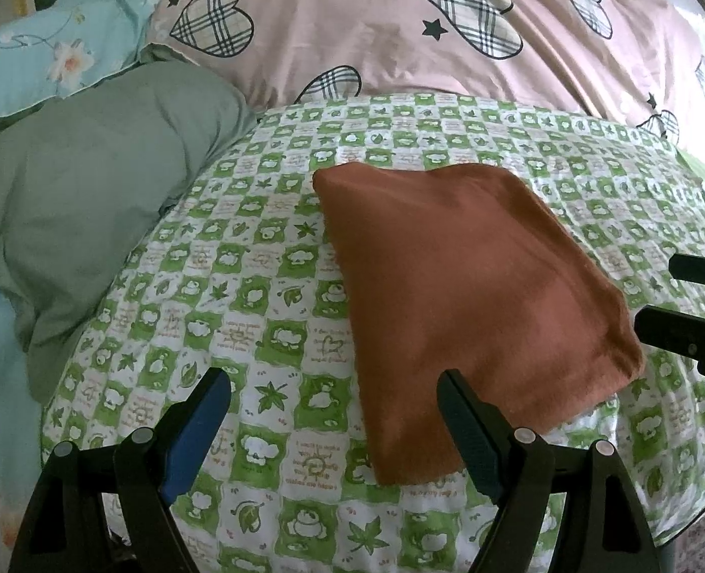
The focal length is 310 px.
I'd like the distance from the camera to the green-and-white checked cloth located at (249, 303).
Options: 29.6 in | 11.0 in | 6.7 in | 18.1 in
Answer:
11.0 in
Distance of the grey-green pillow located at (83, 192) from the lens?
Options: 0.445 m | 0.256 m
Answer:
0.256 m
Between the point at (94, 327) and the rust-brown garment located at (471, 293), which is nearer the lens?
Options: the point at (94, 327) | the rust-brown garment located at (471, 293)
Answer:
the rust-brown garment located at (471, 293)
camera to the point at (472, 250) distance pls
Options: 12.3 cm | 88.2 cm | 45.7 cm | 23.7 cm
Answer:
23.7 cm
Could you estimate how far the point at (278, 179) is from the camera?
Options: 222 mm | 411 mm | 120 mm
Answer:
411 mm
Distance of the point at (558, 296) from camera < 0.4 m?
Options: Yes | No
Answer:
Yes
